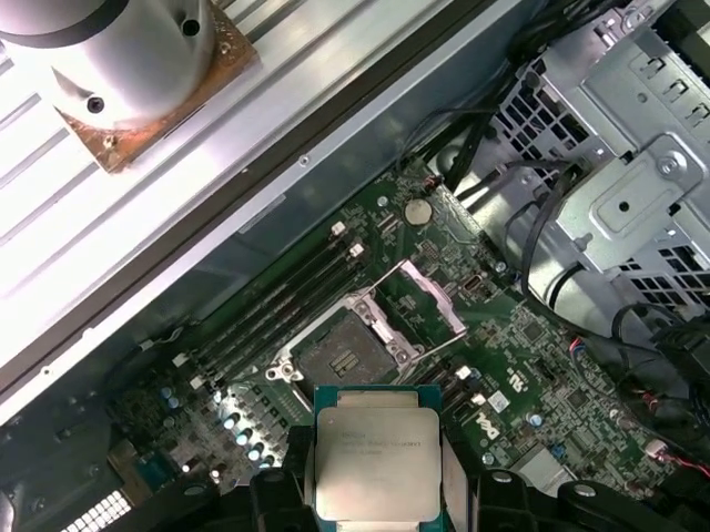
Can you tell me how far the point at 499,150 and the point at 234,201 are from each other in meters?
0.249

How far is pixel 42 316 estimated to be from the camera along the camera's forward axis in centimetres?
35.1

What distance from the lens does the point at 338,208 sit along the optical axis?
333 millimetres

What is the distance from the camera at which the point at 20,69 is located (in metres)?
0.367

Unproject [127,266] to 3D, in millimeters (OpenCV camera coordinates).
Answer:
(-93, -2, 181)

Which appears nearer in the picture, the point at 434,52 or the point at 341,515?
the point at 341,515

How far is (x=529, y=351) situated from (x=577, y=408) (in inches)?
2.11

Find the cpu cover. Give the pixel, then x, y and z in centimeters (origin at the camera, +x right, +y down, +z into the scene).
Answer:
(440,299), at (6.5, 2.1, 32.4)

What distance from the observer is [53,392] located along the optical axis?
0.759 ft

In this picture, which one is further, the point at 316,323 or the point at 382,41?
the point at 382,41

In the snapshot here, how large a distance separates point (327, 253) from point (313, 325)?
0.179 feet

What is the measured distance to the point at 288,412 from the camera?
12.73 inches

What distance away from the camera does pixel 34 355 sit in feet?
0.585

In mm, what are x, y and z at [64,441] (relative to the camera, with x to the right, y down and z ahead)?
(-158, 94, 239)

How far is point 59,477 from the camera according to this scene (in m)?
0.231

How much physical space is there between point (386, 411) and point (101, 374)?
19.4 centimetres

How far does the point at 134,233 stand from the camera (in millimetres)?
356

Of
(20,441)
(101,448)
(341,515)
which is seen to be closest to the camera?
(341,515)
